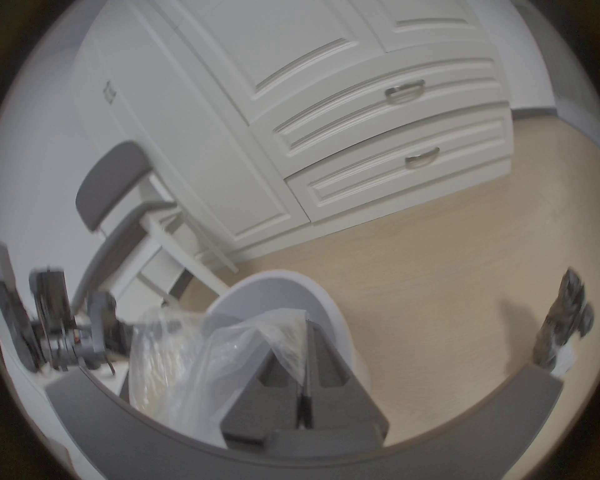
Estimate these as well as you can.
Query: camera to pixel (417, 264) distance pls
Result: 33.5 cm
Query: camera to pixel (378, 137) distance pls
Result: 34.7 cm
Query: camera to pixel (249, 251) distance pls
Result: 73.9 cm
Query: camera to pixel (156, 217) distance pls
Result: 27.3 cm
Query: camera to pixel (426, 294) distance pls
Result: 27.7 cm
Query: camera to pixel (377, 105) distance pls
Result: 29.3 cm
